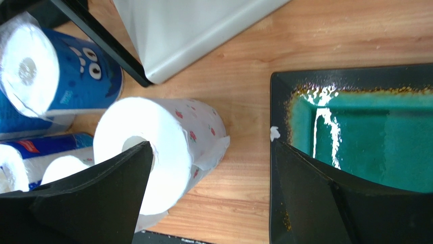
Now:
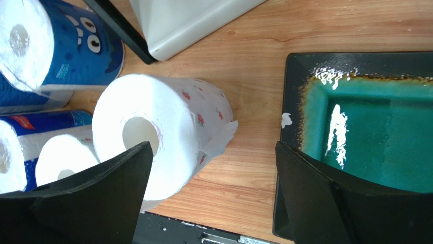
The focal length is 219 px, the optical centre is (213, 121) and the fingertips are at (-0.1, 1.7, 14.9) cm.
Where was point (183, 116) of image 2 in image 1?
[177, 133]
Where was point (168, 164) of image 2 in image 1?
[164, 178]
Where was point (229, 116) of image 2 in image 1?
[221, 132]
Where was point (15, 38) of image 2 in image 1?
[24, 69]
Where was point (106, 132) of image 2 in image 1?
[106, 151]
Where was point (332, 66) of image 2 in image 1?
[312, 82]
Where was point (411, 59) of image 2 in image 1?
[380, 73]
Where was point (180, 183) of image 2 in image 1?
[176, 196]
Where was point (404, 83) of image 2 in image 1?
[379, 95]
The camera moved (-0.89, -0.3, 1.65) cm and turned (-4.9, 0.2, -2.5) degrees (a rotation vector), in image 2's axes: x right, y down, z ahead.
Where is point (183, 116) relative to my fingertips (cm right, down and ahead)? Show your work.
Match in image 1: (177, 133)
Lens distortion: small
Without the rotation = (177, 133) rotated by (4.9, -0.2, 2.5) degrees = (176, 113)
Disparity in x = 176 - 183 = -7 px, too small to triangulate
Estimated depth ~ 16.4 cm
Right of the camera = (x - centre x) * depth / focal length = (183 - 213) * 16.4 / 219 = -2.2 cm
Down from the camera = (y - centre y) * depth / focal length = (116 - 121) * 16.4 / 219 = -0.4 cm
Offset = (right, down, depth) - fingertips = (-2.2, -0.4, 16.4) - (-0.1, 1.7, 14.9) = (-2.1, -2.1, 1.5) cm
Between the fingers? no
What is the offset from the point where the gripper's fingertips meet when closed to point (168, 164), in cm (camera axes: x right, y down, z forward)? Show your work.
Match in image 1: (164, 178)
Lens distortion: small
Without the rotation = (164, 178) rotated by (4.9, -0.2, 2.5) degrees = (162, 156)
Disparity in y = 156 - 164 = -8 px, too small to triangulate
Estimated depth ~ 17.2 cm
Right of the camera = (x - centre x) * depth / focal length = (168 - 213) * 17.2 / 219 = -3.5 cm
Down from the camera = (y - centre y) * depth / focal length = (164 - 121) * 17.2 / 219 = 3.4 cm
Offset = (right, down, depth) - fingertips = (-3.5, 3.4, 17.2) - (-0.1, 1.7, 14.9) = (-3.4, 1.7, 2.3) cm
Between the fingers? no
